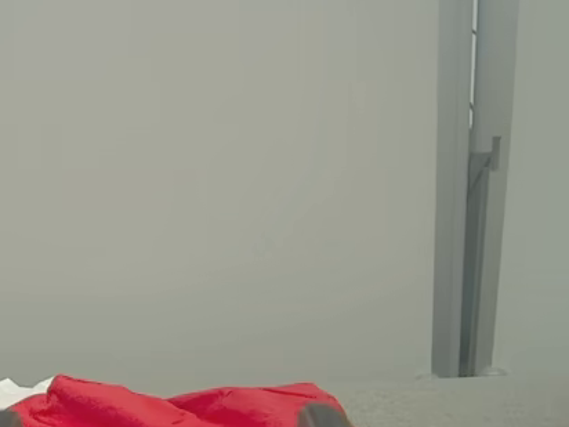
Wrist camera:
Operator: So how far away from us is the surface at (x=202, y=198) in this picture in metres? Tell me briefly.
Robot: About 0.789 metres.
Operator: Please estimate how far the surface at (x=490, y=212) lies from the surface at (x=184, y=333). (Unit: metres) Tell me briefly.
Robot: It comes to 0.363 metres.
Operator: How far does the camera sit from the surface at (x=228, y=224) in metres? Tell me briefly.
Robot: Close to 0.795 metres.
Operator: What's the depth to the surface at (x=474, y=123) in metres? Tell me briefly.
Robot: It's 0.787 metres away.
